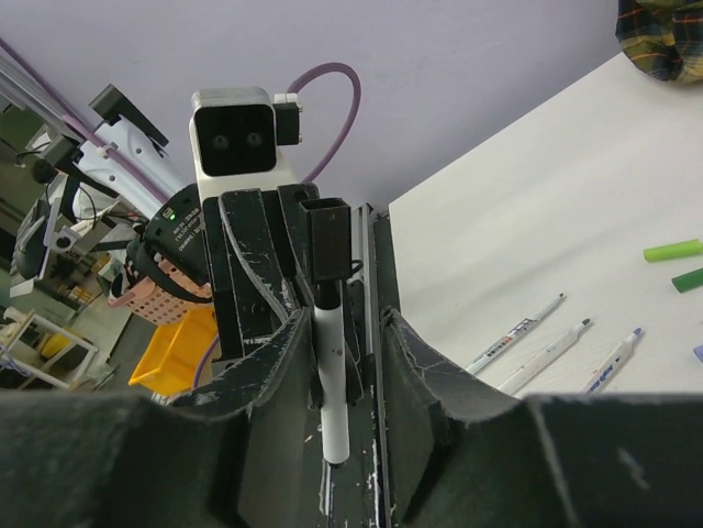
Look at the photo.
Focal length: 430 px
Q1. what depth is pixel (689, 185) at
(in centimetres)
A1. Roughly 40.8 centimeters.

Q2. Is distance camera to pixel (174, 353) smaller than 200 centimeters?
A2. Yes

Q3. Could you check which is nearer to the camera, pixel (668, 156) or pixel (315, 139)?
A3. It looks like pixel (668, 156) is nearer.

